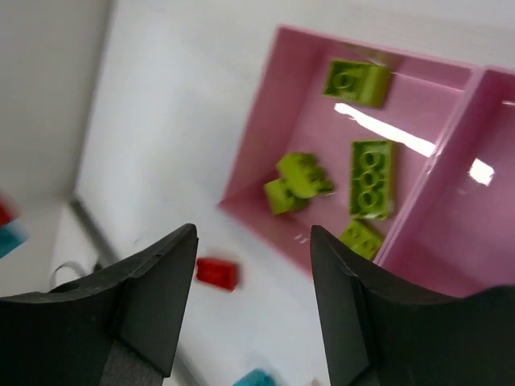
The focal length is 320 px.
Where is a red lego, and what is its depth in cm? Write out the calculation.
Location: (219, 273)
Edge pixels: (212, 285), (221, 259)
Size in the image = √((221 − 212)² + (285 − 259)²) = 28 px
Actual size ≈ 3.3 cm
Depth = focal length × actual size / size in the image = 320 × 3.3 / 28 = 37.7 cm
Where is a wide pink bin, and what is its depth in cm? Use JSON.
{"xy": [430, 100], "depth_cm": 24.2}
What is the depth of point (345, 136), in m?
0.287
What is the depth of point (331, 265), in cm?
9.9
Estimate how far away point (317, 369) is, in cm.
31.8
